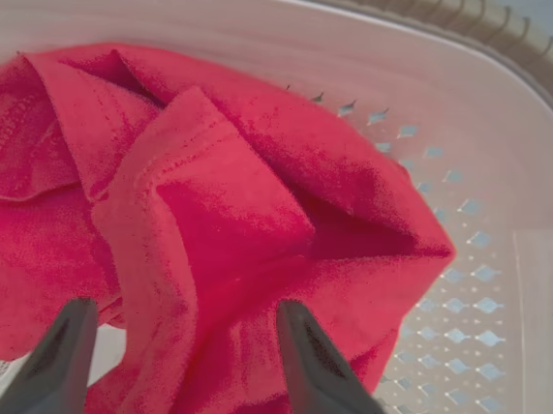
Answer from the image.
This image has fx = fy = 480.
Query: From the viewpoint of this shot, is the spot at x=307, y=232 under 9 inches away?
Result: yes
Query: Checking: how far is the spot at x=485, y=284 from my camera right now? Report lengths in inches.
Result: I'd estimate 6.0 inches.
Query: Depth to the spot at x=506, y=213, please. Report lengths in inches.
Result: It's 5.8 inches away.
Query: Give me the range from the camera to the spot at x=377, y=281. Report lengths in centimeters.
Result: Close to 13.6 centimeters.
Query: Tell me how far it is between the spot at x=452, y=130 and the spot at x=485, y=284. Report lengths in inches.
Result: approx 1.9 inches
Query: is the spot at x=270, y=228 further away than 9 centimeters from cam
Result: yes
